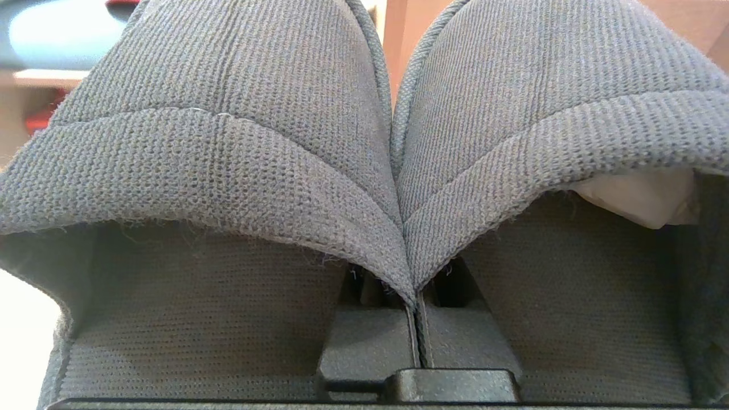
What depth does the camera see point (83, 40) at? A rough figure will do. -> 631 mm
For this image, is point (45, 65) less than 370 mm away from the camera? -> no
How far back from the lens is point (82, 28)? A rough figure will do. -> 623 mm
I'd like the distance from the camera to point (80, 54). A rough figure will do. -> 643 mm
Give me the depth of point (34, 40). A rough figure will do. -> 622 mm
